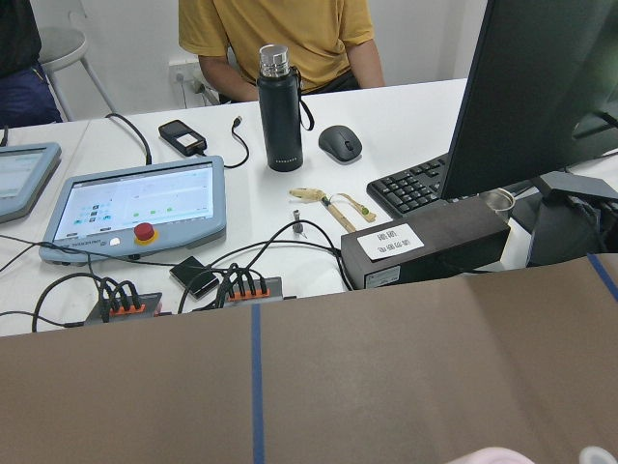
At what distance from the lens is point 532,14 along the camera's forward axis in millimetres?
418

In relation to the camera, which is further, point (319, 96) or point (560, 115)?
point (319, 96)

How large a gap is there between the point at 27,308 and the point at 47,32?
140.3cm

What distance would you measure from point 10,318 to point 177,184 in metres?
0.33

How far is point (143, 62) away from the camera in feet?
7.14

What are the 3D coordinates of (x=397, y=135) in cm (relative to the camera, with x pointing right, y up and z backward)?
(18.2, 19.8, -93.2)

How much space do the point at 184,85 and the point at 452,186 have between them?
2.00m

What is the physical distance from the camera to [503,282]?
0.51 metres

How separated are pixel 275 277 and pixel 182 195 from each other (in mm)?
251

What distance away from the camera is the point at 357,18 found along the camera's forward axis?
1.32 meters

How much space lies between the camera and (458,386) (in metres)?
0.43

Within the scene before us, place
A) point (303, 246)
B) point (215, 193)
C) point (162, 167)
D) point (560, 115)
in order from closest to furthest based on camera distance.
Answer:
point (560, 115) < point (303, 246) < point (215, 193) < point (162, 167)

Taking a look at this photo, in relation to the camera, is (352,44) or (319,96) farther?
(352,44)

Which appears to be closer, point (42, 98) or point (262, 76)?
point (262, 76)

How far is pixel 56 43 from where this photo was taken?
5.177 feet

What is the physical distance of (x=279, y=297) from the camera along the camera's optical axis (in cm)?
60.6

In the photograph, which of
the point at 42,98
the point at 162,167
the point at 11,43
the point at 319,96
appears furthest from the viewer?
the point at 42,98

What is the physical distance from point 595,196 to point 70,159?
3.224 ft

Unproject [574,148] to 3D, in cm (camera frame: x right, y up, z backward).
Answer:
(34.8, 10.8, -58.8)

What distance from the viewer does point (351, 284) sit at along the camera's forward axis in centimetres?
64.9

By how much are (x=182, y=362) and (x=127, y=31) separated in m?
2.05

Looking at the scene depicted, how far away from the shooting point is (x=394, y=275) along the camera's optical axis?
60.0cm

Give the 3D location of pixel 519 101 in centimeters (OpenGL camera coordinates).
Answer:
(22.9, 14.2, -48.9)
